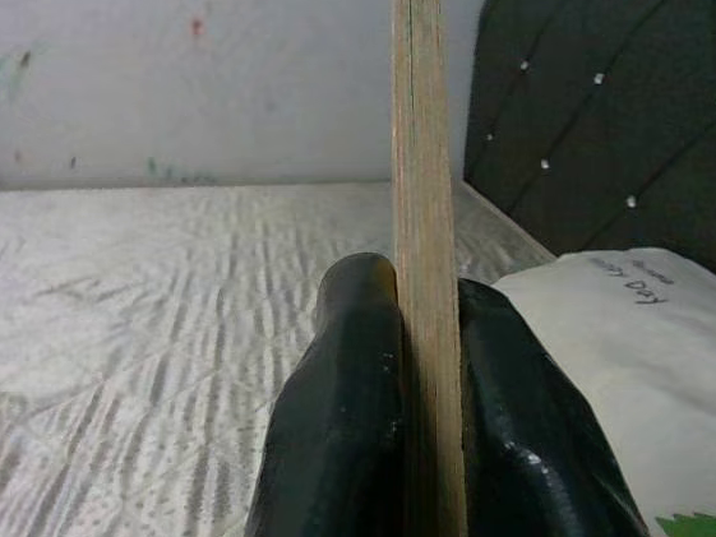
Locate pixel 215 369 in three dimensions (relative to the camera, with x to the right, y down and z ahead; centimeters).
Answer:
(-19.3, 13.5, 70.8)

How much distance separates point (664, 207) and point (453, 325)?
804 mm

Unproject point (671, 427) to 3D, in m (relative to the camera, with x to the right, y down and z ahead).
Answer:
(0.264, 0.134, 0.428)

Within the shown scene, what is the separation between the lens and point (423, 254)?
81 mm

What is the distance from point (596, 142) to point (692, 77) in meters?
0.209

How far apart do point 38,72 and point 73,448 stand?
1018 millimetres

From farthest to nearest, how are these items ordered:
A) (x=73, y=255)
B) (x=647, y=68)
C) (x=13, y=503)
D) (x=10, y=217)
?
(x=10, y=217), (x=73, y=255), (x=647, y=68), (x=13, y=503)

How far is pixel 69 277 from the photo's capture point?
0.921 m

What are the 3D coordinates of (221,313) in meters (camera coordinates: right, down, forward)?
(-0.217, 0.070, 0.831)

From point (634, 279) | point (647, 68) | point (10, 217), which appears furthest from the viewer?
point (10, 217)

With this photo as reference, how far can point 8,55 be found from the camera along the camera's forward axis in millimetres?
1207

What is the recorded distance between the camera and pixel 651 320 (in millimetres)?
530

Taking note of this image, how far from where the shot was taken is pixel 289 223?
1.164 m

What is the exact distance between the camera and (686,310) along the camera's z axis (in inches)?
21.04

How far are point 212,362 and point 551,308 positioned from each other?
0.451 metres

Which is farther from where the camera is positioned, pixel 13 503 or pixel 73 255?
pixel 73 255

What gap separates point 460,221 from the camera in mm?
1191

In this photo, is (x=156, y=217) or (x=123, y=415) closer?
(x=123, y=415)

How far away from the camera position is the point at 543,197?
1052 millimetres

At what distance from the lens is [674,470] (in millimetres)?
409

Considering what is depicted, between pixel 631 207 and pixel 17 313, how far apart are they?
97.5 centimetres

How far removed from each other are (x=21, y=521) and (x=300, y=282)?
0.517 m

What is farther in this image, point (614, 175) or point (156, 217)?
point (156, 217)
